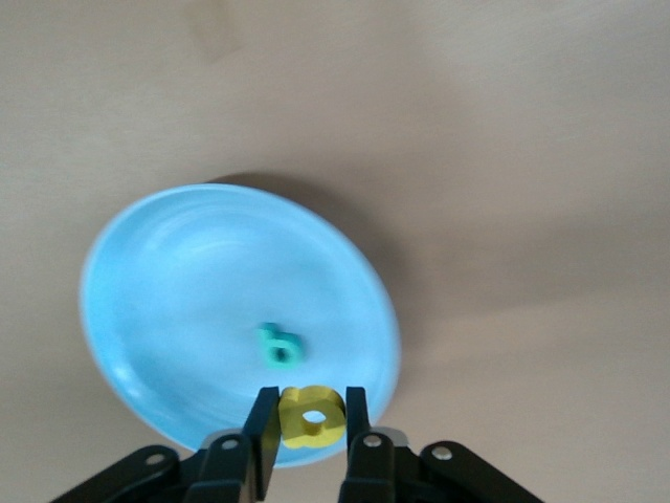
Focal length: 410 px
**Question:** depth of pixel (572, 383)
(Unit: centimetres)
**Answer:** Roughly 25 centimetres.

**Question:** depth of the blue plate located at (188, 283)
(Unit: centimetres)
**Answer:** Roughly 26 centimetres.

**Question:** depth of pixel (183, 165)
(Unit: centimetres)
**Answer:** Roughly 24 centimetres.

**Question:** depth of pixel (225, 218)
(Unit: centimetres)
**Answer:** Roughly 24 centimetres.

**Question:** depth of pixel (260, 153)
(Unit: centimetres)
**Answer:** Roughly 23 centimetres.

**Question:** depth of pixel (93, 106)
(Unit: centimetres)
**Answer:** Roughly 23 centimetres.

